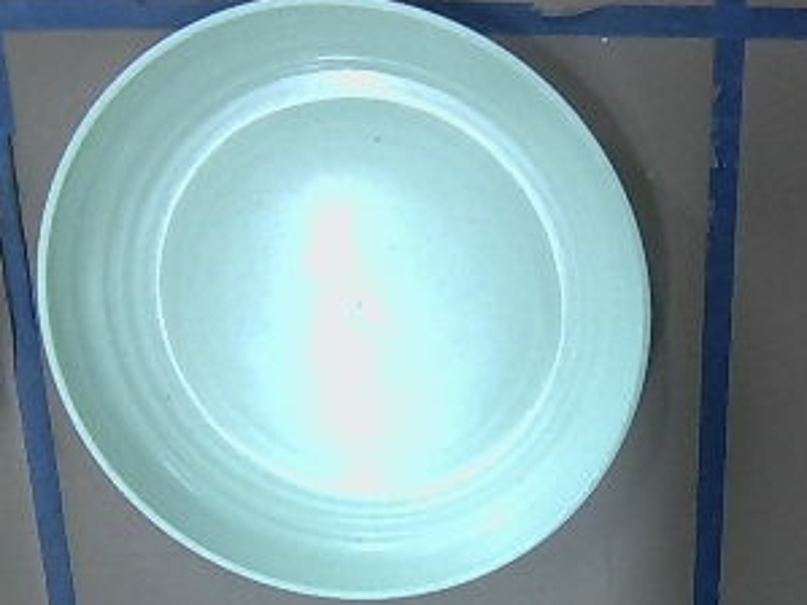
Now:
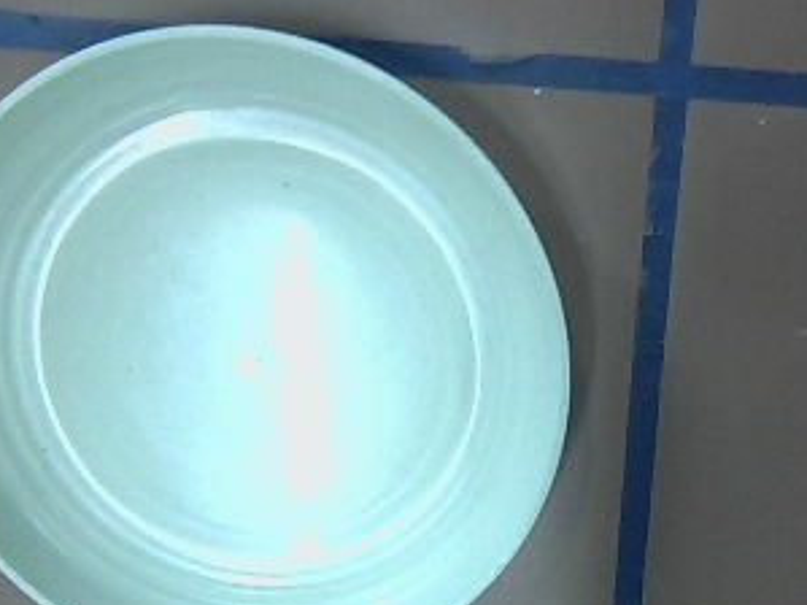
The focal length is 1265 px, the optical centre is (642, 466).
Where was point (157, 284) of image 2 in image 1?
[265, 239]
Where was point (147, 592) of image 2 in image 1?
[267, 527]
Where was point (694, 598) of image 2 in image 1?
[771, 509]
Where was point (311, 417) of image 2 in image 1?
[410, 356]
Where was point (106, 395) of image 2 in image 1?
[222, 345]
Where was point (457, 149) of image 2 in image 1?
[536, 96]
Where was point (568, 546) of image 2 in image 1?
[651, 467]
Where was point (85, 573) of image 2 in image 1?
[210, 511]
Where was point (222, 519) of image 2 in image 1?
[332, 456]
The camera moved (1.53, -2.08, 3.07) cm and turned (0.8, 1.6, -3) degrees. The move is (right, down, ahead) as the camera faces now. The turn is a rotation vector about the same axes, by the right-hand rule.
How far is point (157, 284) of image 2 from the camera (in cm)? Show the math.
In image 1: (265, 239)
Lens distortion: small
Without the rotation = (265, 239) rotated by (-0.8, -1.6, 3) degrees = (239, 235)
Shift in x = 239 - 157 = 82 px
Pixels from centre = 239 - 642 = -403 px
Depth = (focal length * move right - pixels from centre * move ahead) / shift = (1265 * 1.53 - (-403) * 3.07) / 82 = (1935.45 - (-1237.21)) / 82 = 3172.66 / 82 = 38.7 cm
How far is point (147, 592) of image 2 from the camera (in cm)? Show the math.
In image 1: (267, 527)
Lens distortion: small
Without the rotation = (267, 527) rotated by (-0.8, -1.6, 3) degrees = (225, 524)
Shift in x = 225 - 147 = 78 px
Pixels from centre = 225 - 642 = -417 px
Depth = (focal length * move right - pixels from centre * move ahead) / shift = (1265 * 1.53 - (-417) * 3.07) / 78 = (1935.45 - (-1280.19)) / 78 = 3215.64 / 78 = 41.2 cm
